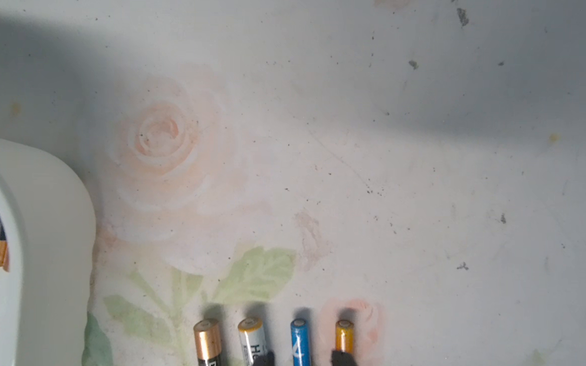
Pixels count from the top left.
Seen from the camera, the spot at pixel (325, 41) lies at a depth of 18 centimeters.
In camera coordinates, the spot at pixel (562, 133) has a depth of 18 centimeters.
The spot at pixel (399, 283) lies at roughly 19 centimeters from the camera.
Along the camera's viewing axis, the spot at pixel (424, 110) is 18 centimeters out.
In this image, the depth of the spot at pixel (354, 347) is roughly 20 centimeters.
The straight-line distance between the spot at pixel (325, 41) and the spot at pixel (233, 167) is 8 centimeters.
